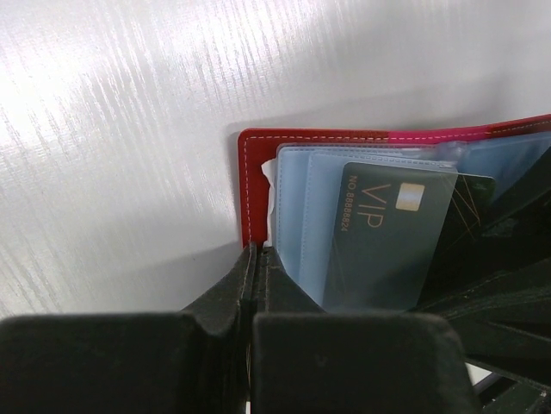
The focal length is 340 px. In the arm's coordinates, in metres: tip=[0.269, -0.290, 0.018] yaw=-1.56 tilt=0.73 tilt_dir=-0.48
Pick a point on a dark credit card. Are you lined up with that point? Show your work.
Dark credit card: at (393, 209)
Where the gripper would land if lowered straight down: (260, 250)
Gap right in the picture ≈ 0.038 m
Gap up in the picture ≈ 0.025 m
Picture right, in the arm's axes = (cos(yaw), sin(yaw)) = (cos(-1.56), sin(-1.56)) = (0.011, -1.000)
Picture up, in the arm's axes = (-sin(yaw), cos(yaw)) = (1.000, 0.011)
Move = gap right * picture right + gap up * picture up = 0.038 * (0.011, -1.000) + 0.025 * (1.000, 0.011) = (0.025, -0.038) m
Target = tip + move = (0.269, -0.290) + (0.025, -0.038) = (0.294, -0.328) m
Distance to move = sqrt(0.025^2 + (-0.038)^2) = 0.045 m
Lined up (within 0.02 m)? 0.045 >= 0.02, so no
